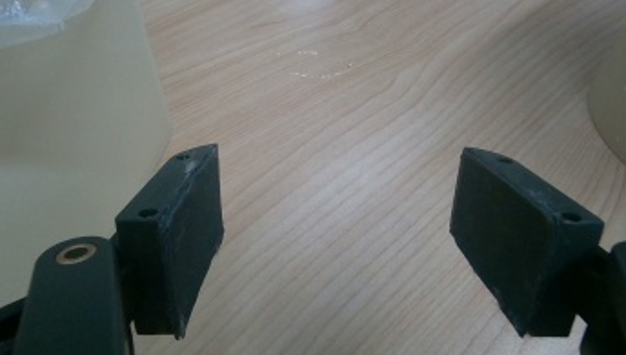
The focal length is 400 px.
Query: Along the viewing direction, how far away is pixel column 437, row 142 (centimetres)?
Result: 19.7
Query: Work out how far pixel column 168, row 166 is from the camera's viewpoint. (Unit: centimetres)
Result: 8.8
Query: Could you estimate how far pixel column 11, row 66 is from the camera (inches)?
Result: 3.5
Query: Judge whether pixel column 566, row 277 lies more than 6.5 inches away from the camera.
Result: no
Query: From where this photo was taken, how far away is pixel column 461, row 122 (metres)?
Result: 0.205
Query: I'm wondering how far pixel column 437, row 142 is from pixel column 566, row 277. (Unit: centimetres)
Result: 13.0
